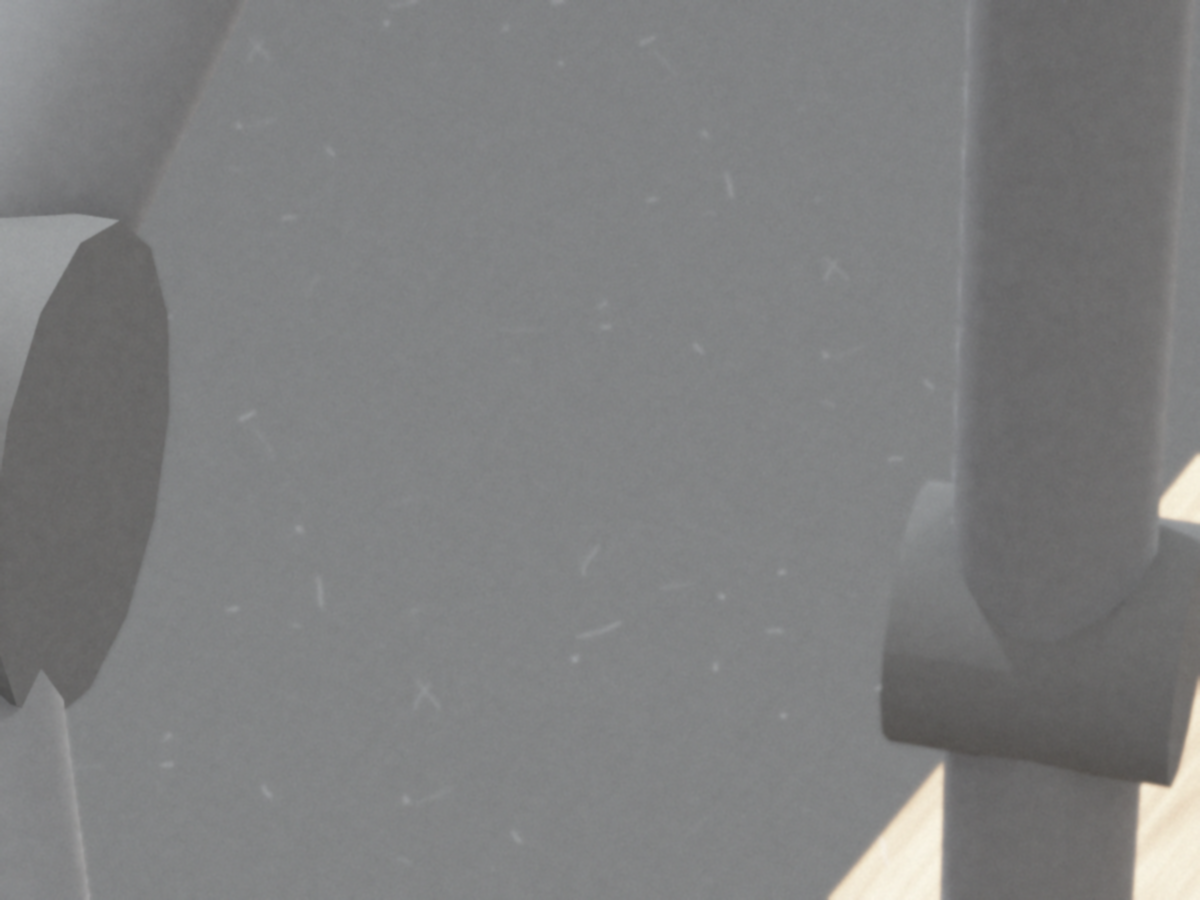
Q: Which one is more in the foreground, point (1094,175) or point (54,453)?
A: Point (54,453).
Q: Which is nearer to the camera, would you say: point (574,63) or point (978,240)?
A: Point (978,240).
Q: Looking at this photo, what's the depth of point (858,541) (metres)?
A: ~2.41 m.
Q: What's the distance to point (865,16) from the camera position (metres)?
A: ~2.75 m.
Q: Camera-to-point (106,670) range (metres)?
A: ~2.35 m.
